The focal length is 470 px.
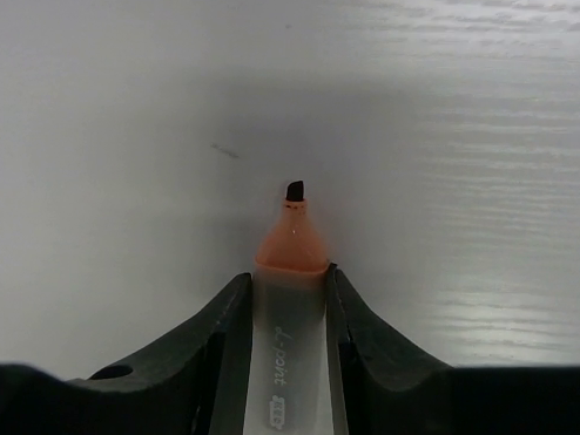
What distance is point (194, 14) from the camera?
0.137 metres

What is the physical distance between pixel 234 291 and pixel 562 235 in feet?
0.322

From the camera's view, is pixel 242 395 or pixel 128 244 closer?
pixel 242 395

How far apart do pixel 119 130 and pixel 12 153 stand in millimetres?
41

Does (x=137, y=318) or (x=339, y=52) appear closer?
(x=339, y=52)

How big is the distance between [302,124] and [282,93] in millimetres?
11

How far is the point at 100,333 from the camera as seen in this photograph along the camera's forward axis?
0.176m

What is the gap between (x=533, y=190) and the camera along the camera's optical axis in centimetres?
13.3

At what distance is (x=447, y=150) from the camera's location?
0.135 metres

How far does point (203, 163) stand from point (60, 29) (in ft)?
0.197

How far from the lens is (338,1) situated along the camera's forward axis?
0.129m

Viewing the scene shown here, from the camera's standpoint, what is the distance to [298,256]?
0.138 metres

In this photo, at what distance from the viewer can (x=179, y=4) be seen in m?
0.137

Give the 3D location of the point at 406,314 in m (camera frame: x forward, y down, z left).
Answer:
(0.151, 0.032, -0.039)

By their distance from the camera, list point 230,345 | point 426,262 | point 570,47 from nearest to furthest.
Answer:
point 230,345
point 570,47
point 426,262

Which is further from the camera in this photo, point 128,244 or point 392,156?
point 128,244

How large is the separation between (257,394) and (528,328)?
0.093 m

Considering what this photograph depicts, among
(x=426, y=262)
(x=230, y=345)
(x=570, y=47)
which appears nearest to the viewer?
(x=230, y=345)

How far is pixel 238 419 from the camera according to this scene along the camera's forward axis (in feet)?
0.363

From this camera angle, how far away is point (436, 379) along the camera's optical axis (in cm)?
3.4

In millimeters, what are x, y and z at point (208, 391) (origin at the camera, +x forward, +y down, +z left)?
(77, 29, 14)

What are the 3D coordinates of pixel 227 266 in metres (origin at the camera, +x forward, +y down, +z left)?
(0.158, 0.017, 0.021)

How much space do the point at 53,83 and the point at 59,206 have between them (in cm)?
4.2
